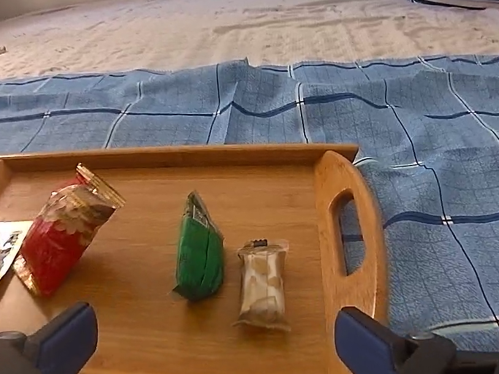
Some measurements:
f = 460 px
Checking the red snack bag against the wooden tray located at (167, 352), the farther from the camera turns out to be the red snack bag.
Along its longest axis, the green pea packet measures 6 cm.
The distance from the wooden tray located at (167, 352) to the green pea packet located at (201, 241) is 7 cm.
